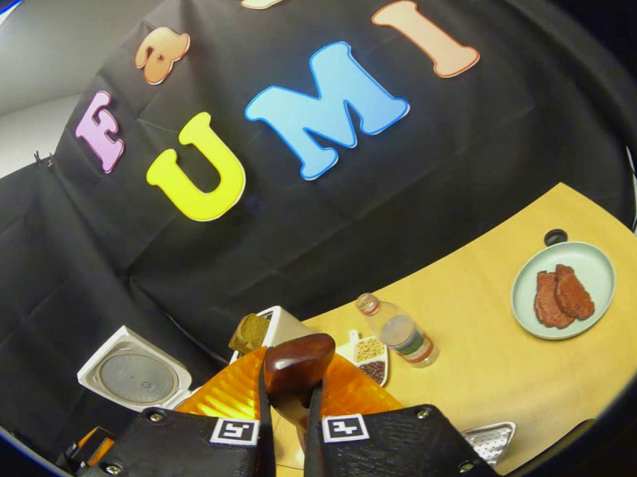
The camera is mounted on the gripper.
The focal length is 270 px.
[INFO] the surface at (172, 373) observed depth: 0.433 m.
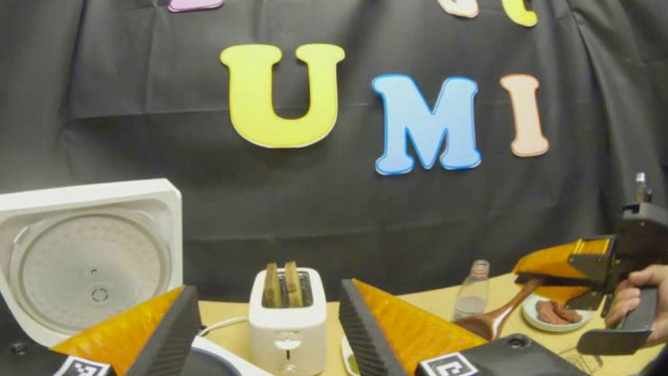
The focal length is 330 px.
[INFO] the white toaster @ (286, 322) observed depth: 0.490 m.
